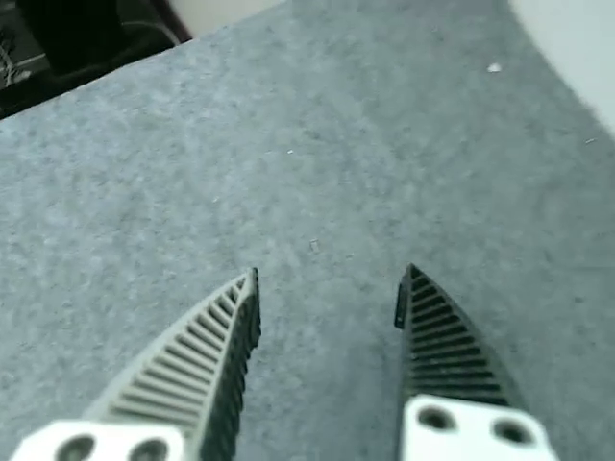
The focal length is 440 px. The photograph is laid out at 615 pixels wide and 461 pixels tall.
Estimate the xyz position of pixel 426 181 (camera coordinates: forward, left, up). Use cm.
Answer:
(29.3, -8.6, 3.2)

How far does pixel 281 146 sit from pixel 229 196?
48 mm

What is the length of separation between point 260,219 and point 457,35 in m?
0.192

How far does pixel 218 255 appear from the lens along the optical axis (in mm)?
274

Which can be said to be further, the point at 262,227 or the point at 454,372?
the point at 262,227

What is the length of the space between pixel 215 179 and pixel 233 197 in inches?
0.65

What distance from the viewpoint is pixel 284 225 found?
27.9 centimetres

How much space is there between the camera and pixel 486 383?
0.281 feet

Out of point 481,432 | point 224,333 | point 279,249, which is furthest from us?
point 279,249

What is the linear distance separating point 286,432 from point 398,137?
7.87 inches

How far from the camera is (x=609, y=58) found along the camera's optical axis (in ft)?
0.940

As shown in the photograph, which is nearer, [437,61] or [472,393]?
[472,393]

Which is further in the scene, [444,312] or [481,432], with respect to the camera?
[444,312]

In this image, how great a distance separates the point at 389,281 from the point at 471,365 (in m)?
0.191

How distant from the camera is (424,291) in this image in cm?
11.6

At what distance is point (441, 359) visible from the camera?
0.093 meters

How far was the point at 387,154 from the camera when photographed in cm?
29.3

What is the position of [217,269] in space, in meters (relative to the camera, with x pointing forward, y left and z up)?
(0.273, 0.050, -0.025)

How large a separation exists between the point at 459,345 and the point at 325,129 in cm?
21.7

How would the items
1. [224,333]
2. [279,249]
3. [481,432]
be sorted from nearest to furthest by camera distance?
[481,432] → [224,333] → [279,249]

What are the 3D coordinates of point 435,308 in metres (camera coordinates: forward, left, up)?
(0.108, -0.034, -0.020)

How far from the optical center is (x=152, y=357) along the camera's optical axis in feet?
0.317

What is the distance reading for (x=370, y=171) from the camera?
0.290m
